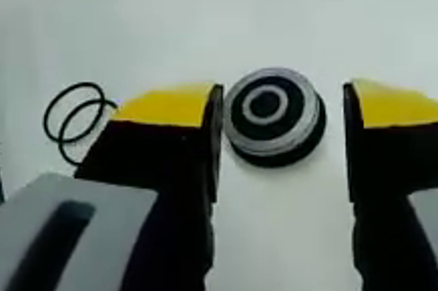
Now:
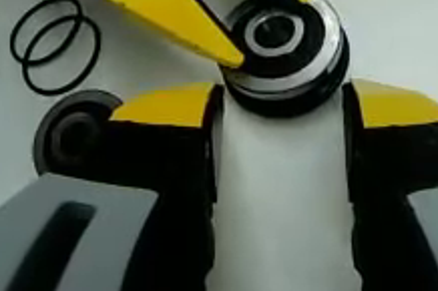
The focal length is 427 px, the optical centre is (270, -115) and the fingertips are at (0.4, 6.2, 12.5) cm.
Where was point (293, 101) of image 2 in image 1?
[284, 155]
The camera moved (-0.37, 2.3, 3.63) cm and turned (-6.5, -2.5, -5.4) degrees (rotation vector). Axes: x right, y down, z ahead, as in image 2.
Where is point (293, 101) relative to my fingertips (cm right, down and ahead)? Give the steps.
Match in image 1: (284, 155)
Lens distortion: too large to triangulate
Depth ~ 11.5 cm
Right of the camera ~ 0.7 cm
Down from the camera ~ 6.4 cm
From the fingertips = (right, down, depth) - fingertips = (0.7, 6.4, 11.5) - (0.4, 6.2, 12.5) = (0.3, 0.2, -1.0) cm
Between the fingers? yes
